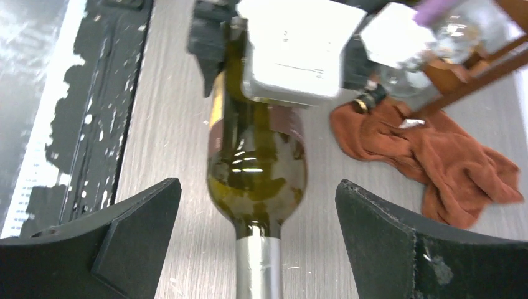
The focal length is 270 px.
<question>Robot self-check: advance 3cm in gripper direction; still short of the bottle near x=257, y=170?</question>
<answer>No</answer>
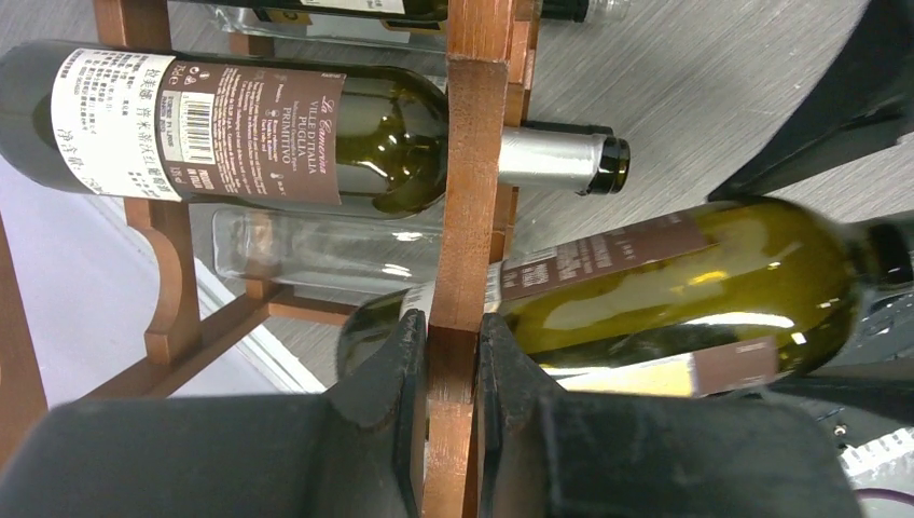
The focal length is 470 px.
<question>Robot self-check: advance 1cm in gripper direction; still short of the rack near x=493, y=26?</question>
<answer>Yes</answer>
